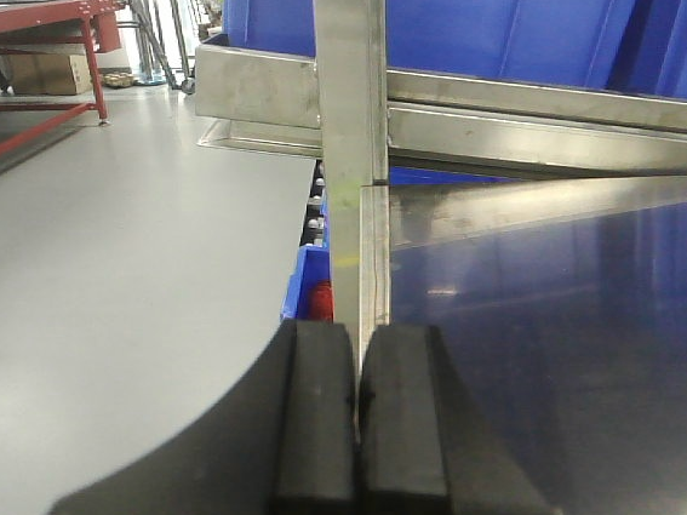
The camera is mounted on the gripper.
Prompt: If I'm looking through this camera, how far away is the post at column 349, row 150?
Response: 57.3cm

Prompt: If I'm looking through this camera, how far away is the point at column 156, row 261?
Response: 200.3cm

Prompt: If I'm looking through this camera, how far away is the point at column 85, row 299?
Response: 179.1cm

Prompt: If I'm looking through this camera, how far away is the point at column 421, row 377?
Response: 9.5cm

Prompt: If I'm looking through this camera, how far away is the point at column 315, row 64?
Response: 56.9cm

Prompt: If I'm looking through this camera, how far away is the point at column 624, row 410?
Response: 30.2cm

